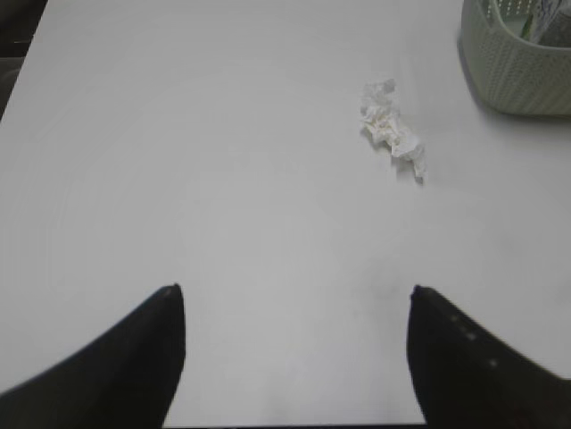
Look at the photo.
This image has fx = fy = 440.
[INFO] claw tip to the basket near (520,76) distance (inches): 13
